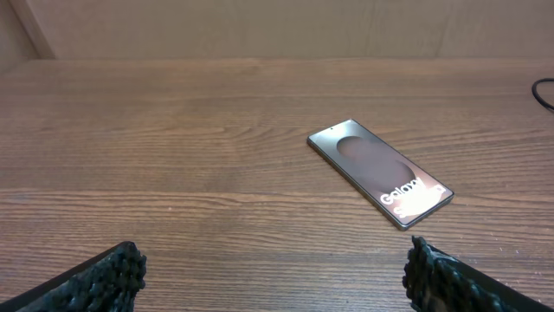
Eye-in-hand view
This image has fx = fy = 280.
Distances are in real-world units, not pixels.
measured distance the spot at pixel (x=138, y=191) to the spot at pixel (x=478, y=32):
66.7 cm.
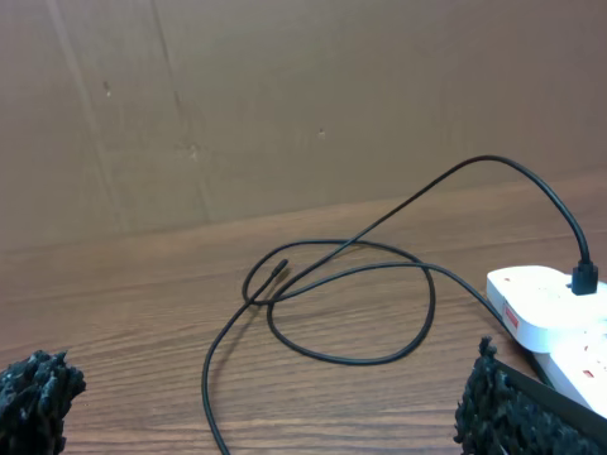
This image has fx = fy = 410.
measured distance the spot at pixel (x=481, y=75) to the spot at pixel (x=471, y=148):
10.0 cm.
